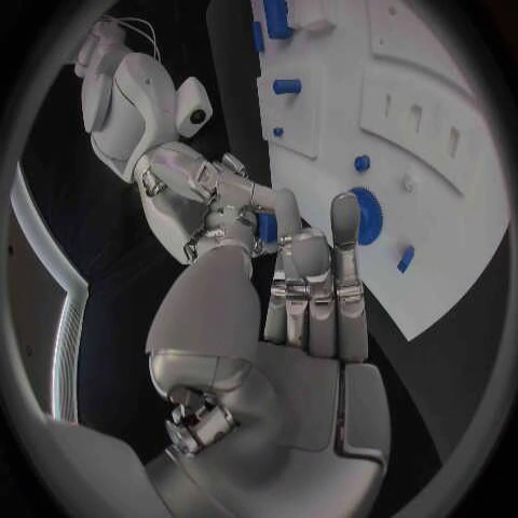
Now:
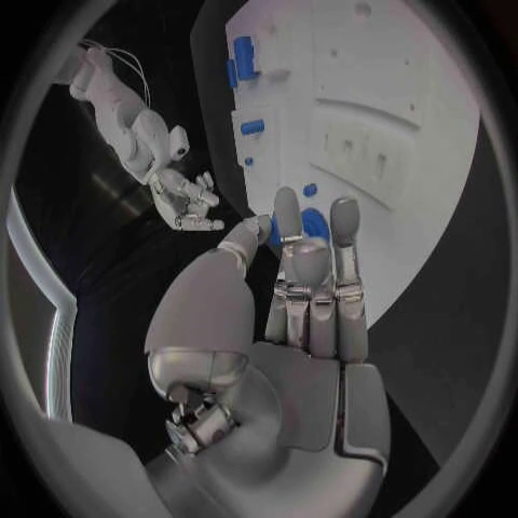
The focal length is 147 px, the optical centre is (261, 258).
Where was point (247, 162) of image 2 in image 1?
[276, 132]
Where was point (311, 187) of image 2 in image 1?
[363, 159]
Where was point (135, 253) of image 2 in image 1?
[148, 239]
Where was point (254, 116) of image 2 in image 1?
[288, 75]
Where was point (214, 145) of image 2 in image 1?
[233, 123]
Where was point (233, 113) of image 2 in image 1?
[259, 80]
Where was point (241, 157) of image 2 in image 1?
[267, 128]
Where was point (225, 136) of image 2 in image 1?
[246, 111]
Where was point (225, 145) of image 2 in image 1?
[246, 121]
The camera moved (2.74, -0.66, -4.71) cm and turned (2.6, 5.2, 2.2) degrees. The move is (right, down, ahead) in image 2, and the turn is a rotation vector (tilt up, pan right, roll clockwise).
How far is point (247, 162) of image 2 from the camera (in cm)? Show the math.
In image 1: (276, 132)
Lens distortion: too large to triangulate
Estimated depth ≈ 26.5 cm
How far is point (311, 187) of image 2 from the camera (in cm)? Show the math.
In image 1: (363, 159)
Lens distortion: too large to triangulate
Estimated depth ≈ 18.3 cm
